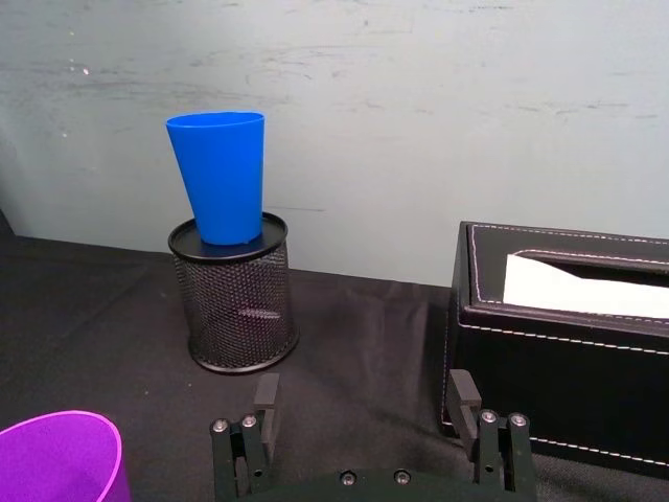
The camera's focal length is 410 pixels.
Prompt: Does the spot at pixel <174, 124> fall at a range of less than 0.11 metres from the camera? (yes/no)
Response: No.

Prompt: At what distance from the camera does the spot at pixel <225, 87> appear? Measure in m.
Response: 0.684

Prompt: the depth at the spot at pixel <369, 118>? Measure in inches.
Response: 25.8

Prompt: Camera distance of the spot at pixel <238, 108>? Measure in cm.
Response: 69.5

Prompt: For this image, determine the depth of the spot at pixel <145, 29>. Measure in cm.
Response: 67.1

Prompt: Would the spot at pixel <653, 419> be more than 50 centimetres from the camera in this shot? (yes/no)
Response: No.

